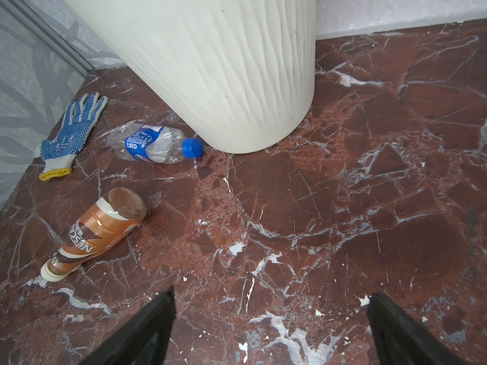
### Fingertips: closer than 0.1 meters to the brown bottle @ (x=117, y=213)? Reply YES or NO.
NO.

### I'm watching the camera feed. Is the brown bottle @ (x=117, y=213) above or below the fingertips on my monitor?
Above.

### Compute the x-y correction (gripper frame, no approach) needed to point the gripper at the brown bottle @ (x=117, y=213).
Left by 0.195 meters, down by 0.066 meters.

